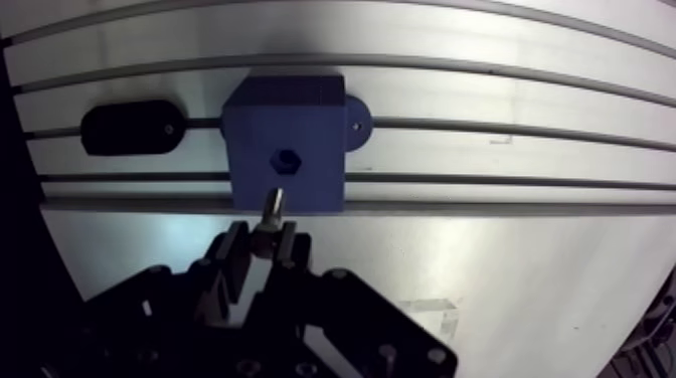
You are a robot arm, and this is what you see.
Measured in 3D, the distance from the surface at [603, 359] to the round flange near [357, 121] is 58 centimetres.
Seen from the camera, the round flange near [357, 121] lies at a depth of 29 centimetres.
In the comparison between the surface at [517, 260] and the surface at [265, 190], the closer to the camera is the surface at [265, 190].
For the surface at [187, 168] versus the surface at [603, 359], closer to the camera is the surface at [187, 168].
The Euclidean distance from the surface at [517, 260] to the surface at [187, 168] measures 33 centimetres.
distance from the surface at [614, 47] to the surface at [265, 190] is roughly 32 centimetres
